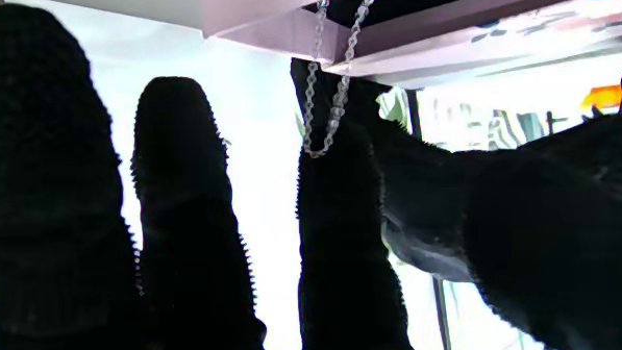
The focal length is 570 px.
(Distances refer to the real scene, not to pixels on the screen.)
The vector from the spot at (379,303) to the spot at (80,242) has a length of 66 millimetres.
Looking at the spot at (20,31) and the spot at (82,20), the one further back is the spot at (82,20).
The distance of the spot at (82,20) from the spot at (20,31) is about 484 millimetres.
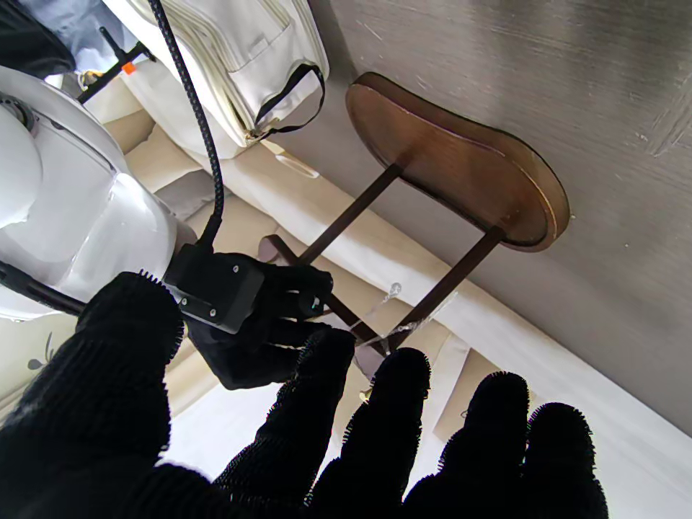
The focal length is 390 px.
The vector from the spot at (463,26) to the spot at (553,27) has a length of 56 millimetres.
Looking at the spot at (468,282) and the spot at (553,27), the one further back is the spot at (468,282).
The distance of the spot at (19,113) from the spot at (481,254) is about 334 millimetres.
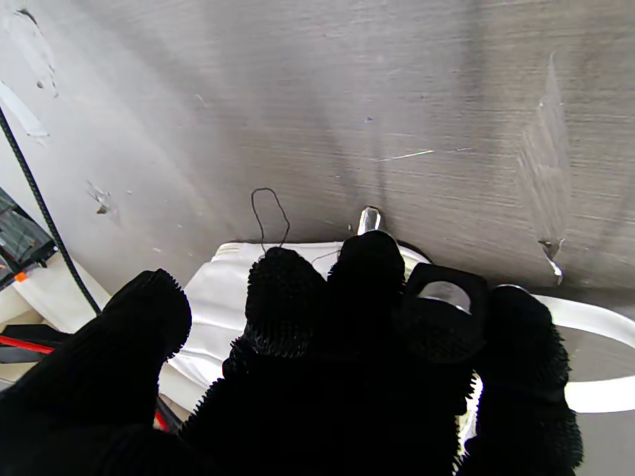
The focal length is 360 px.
The vector from the spot at (545,176) to the spot at (77,94) has a length of 346 millimetres.
Looking at the spot at (454,92) and the spot at (77,94), the one further back is the spot at (77,94).
The distance of the spot at (554,207) from the spot at (75,143) is about 433 millimetres.
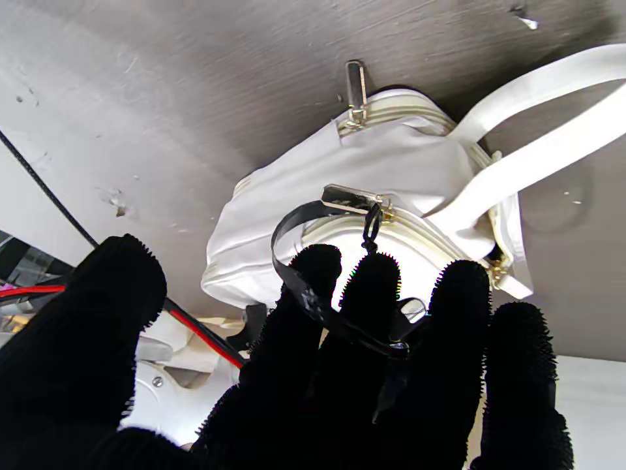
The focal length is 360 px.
The vector from the spot at (128,211) to the spot at (621,431) has a length of 721 millimetres.
Looking at the spot at (347,104) and the spot at (535,91), the one further back is the spot at (347,104).
The distance of the spot at (347,104) from the spot at (450,113) is about 67 millimetres.
